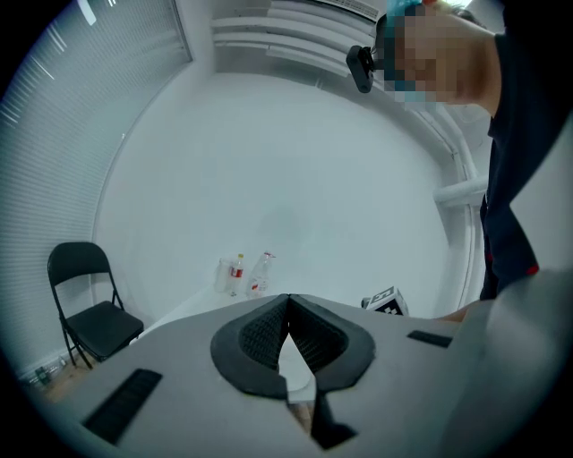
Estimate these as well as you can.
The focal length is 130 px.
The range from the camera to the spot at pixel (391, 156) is 45.4in.
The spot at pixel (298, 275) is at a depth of 32.8in.
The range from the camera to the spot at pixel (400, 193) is 43.1in.
